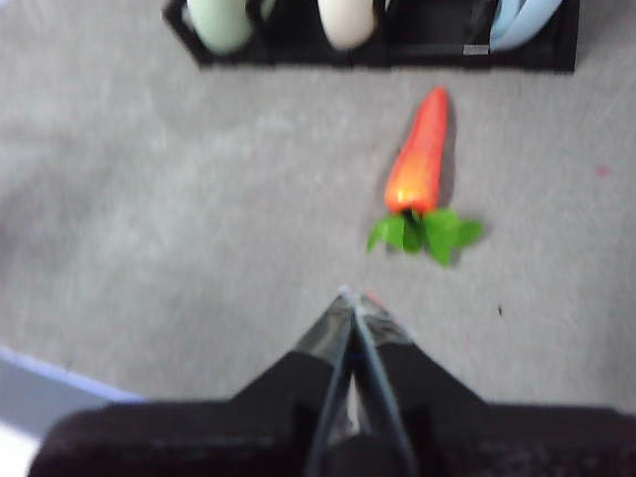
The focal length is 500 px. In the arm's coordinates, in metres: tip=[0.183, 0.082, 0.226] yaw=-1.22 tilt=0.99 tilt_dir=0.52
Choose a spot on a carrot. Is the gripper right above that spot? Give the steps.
Carrot: pixel (413, 184)
Going straight down, the gripper lands at: (436, 445)
Gap right in the image ≈ 0.001 m
Gap up in the image ≈ 0.170 m
Image right, in the arm's axes = (cos(yaw), sin(yaw)) = (cos(-1.22), sin(-1.22)) = (0.344, -0.939)
Image up, in the arm's axes = (-sin(yaw), cos(yaw)) = (0.939, 0.344)
Move = gap right × image right + gap up × image up = 0.001 × (0.344, -0.939) + 0.170 × (0.939, 0.344) = (0.160, 0.058) m
New position = tip + move = (0.183, 0.082) + (0.160, 0.058) = (0.343, 0.140) m
Length of the move = √(0.160² + 0.058²) = 0.170 m
Lined up (within 0.02 m)? 0.170 ≥ 0.02, so no
